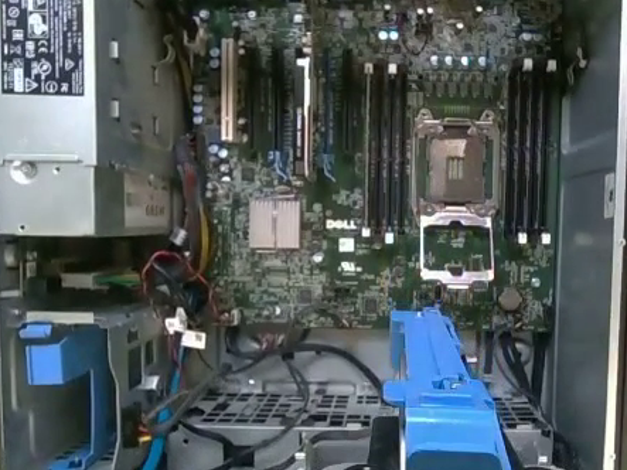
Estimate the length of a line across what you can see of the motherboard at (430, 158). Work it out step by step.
True size: about 31.2 cm
Edges: (204, 157), (558, 160)
Size in pixels = sqrt((558 - 204)^2 + (160 - 157)^2) = 354 px
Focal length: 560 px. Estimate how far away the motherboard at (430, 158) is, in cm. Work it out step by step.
Distance from the camera = focal length * true size / size in pixels = 560 * 31.2 / 354 = 49.4 cm
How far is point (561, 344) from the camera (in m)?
0.49
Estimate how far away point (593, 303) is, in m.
0.40
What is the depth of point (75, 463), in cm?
40.5
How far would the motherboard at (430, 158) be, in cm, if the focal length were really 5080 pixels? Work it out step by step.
Distance from the camera = focal length * true size / size in pixels = 5080 * 31.2 / 354 = 447.7 cm
